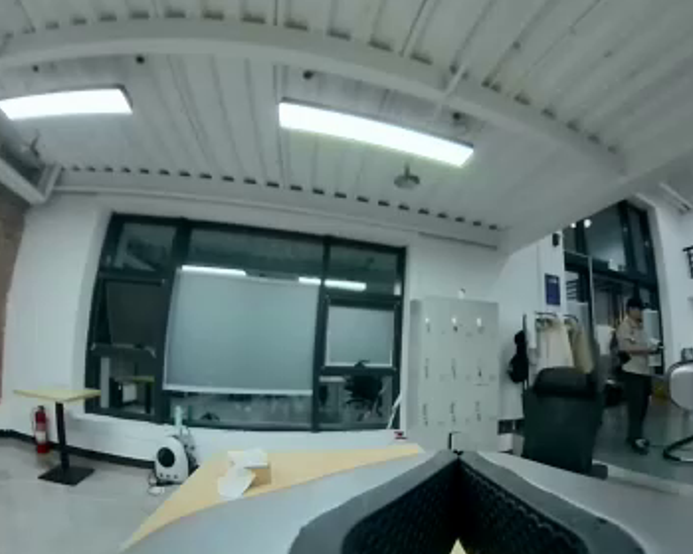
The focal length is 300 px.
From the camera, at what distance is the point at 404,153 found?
7.980ft

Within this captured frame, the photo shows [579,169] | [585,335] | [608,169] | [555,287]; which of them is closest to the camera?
[608,169]

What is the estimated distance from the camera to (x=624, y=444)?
174.6 cm

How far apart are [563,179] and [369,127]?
6.150 ft

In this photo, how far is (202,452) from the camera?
2.759m

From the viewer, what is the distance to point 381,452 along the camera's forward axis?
4.259ft

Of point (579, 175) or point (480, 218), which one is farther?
point (480, 218)

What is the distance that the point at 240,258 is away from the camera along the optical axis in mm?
3496

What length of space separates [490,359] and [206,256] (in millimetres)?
3254

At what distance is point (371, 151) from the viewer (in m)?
2.485

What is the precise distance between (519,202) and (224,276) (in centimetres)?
327.2

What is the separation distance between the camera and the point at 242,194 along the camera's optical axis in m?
3.191

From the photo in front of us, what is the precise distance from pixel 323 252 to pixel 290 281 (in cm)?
50.9

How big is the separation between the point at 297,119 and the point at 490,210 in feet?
7.579

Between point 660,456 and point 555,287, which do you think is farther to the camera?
point 555,287

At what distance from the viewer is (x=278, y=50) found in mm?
1423

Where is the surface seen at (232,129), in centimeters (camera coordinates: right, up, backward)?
(-96.4, 117.6, -242.2)

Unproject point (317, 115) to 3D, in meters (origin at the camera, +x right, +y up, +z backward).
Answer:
(-0.197, 0.894, -1.651)

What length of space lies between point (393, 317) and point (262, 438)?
193.3cm

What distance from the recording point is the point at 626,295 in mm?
3990

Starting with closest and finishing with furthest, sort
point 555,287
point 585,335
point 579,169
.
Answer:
point 579,169 → point 585,335 → point 555,287

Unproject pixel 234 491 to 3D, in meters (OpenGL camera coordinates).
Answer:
(-0.404, -0.662, -0.858)

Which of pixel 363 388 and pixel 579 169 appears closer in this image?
pixel 579 169
